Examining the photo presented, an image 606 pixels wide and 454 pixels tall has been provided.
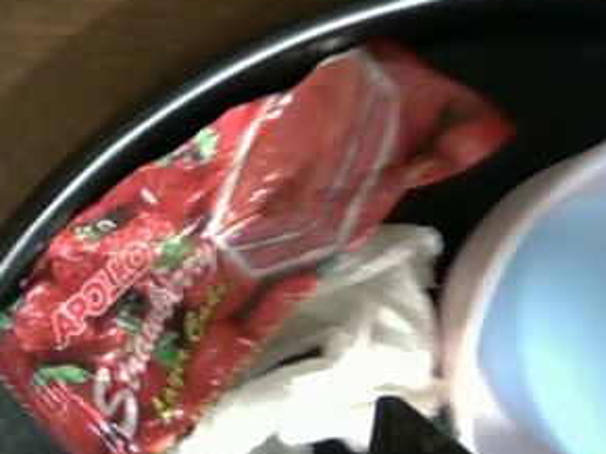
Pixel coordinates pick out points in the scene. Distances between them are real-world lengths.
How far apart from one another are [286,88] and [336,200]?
0.032 m

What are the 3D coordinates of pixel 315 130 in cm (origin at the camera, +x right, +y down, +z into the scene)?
(0.3, -2.5, 17.3)

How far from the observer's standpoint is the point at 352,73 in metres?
0.172

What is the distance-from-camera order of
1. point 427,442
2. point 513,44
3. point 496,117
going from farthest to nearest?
point 513,44
point 496,117
point 427,442

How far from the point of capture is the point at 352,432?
7.05 inches

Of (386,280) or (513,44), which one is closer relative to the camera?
(386,280)

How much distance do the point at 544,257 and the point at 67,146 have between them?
12.7 centimetres

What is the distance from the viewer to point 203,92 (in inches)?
6.55

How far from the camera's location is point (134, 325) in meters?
0.172

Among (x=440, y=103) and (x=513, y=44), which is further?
(x=513, y=44)

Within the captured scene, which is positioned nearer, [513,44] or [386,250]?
[386,250]

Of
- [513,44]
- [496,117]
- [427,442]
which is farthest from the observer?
[513,44]

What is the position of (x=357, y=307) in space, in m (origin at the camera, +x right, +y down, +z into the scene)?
(0.012, 0.019, 0.168)

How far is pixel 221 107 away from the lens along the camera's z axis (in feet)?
0.560

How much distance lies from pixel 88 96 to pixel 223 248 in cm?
5.8

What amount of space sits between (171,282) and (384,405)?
9.1 cm

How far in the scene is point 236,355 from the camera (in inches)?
6.57

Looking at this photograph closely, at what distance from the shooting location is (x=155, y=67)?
0.184m

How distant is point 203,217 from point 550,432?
100 millimetres

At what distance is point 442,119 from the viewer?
167 millimetres

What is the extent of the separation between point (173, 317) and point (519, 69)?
0.117 m

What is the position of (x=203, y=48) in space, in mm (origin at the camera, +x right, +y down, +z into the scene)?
(-28, -50, 185)

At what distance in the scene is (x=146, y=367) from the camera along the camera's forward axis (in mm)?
173
